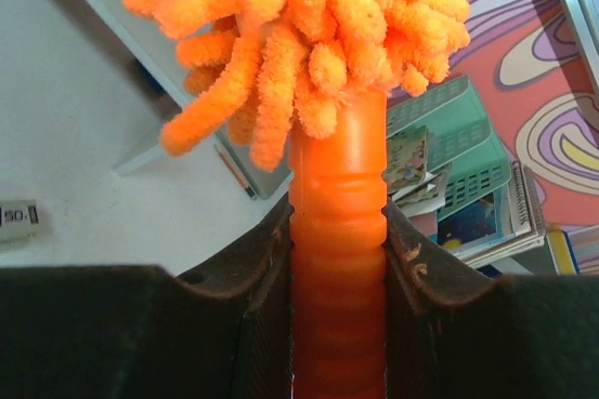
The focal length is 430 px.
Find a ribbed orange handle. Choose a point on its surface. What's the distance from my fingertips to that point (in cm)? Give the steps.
Where the fingertips would meet: at (340, 200), depth: about 14.9 cm
Ribbed orange handle: at (338, 191), depth: about 10.0 cm
Ahead = object depth - fingertip depth = 10.0 - 14.9 = -4.9 cm
Right of the fingertips: about 0.0 cm
Down from the fingertips: about -0.8 cm
Distance = sqrt(ahead^2 + right^2 + down^2) = sqrt((-4.9)^2 + 0.0^2 + (-0.8)^2) = 5.0 cm
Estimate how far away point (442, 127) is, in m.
0.687
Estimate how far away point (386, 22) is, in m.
0.091
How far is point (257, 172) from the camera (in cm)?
55.6
